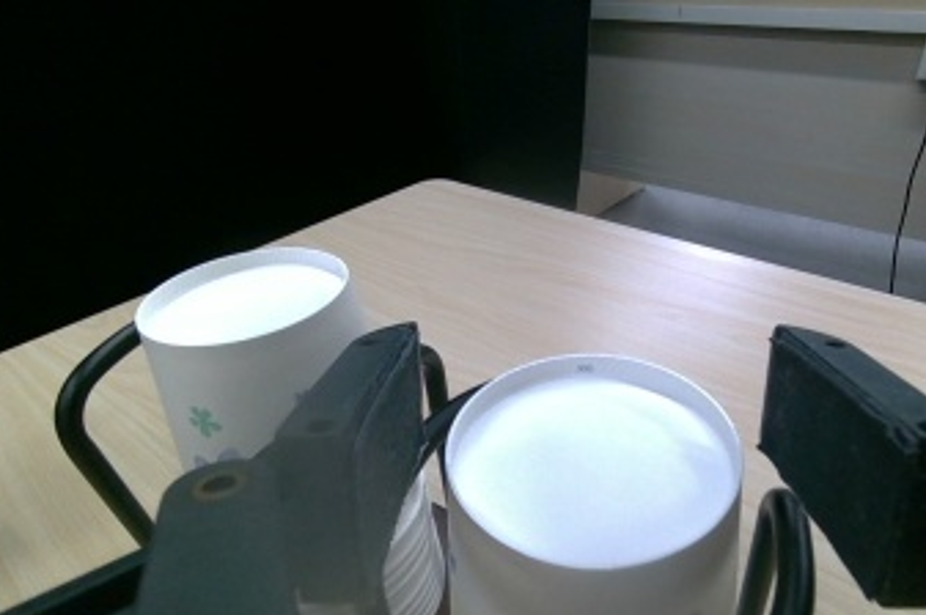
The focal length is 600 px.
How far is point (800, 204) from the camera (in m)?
1.448
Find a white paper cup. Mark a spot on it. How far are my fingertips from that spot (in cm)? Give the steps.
Where the fingertips would meet: pixel (587, 363), depth: about 11.2 cm
White paper cup: pixel (594, 457), depth: about 9.8 cm
Ahead = object depth - fingertip depth = 9.8 - 11.2 = -1.4 cm
Right of the fingertips: about 0.0 cm
Down from the fingertips: about 1.5 cm
Straight-line distance = sqrt(ahead^2 + right^2 + down^2) = sqrt((-1.4)^2 + 0.0^2 + 1.5^2) = 2.1 cm
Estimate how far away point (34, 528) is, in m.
0.278
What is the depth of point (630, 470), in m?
0.095
